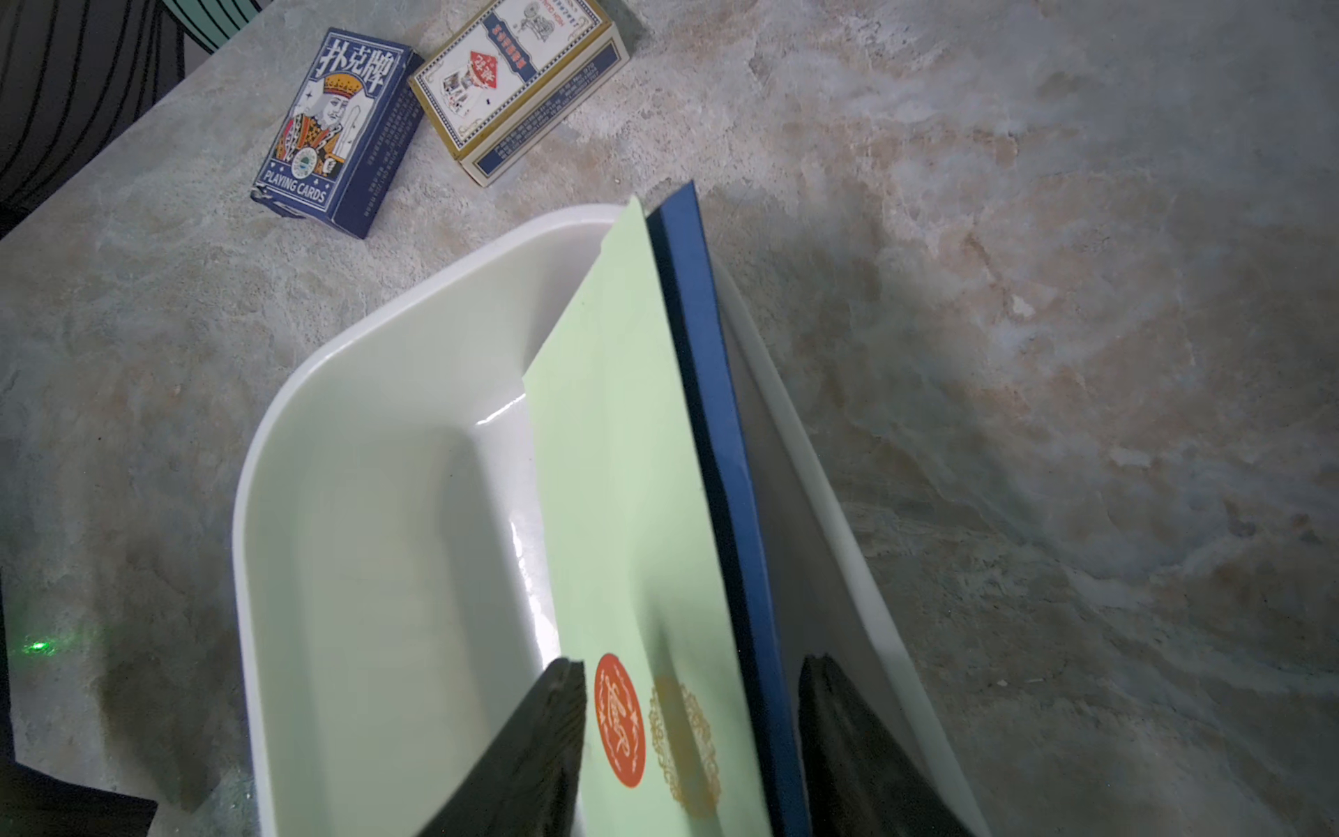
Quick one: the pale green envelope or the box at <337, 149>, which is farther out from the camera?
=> The box.
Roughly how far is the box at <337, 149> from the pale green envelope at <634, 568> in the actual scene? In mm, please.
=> About 241 mm.
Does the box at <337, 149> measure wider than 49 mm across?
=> Yes.
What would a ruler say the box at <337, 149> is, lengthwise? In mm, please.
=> About 89 mm.
